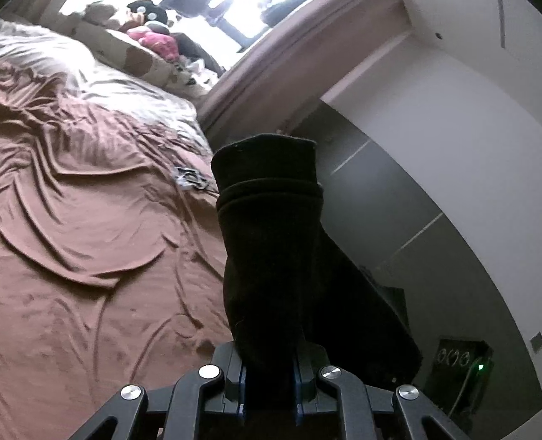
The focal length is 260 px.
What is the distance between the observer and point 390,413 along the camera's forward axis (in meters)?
0.054

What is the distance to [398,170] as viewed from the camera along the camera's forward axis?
1503 mm

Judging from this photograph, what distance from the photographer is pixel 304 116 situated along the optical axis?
1.967 metres

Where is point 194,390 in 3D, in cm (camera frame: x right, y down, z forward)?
(-2.3, 5.1, 6.2)

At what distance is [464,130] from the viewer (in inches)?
50.85

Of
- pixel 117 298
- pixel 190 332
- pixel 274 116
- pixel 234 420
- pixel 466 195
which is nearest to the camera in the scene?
pixel 234 420

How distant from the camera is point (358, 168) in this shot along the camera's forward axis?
166.3 cm

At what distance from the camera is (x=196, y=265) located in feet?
1.973

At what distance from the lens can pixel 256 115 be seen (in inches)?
68.71

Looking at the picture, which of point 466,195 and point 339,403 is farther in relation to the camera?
point 466,195

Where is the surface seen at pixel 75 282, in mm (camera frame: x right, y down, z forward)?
(-322, 90, 323)

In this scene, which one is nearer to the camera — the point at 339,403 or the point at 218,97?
the point at 339,403

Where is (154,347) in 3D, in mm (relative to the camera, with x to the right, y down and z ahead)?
(-196, 208, 358)

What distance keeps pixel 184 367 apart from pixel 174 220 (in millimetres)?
399

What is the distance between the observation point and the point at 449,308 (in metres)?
1.124

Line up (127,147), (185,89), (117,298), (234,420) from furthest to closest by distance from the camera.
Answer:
(185,89) > (127,147) > (117,298) > (234,420)

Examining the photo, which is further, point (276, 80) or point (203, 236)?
point (276, 80)

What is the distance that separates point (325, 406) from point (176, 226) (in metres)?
0.644

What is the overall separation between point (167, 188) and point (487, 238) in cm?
158.5

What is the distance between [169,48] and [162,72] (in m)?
0.186

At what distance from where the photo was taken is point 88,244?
397mm

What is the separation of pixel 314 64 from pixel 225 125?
0.793 metres

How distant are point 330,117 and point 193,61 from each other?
1.104 m
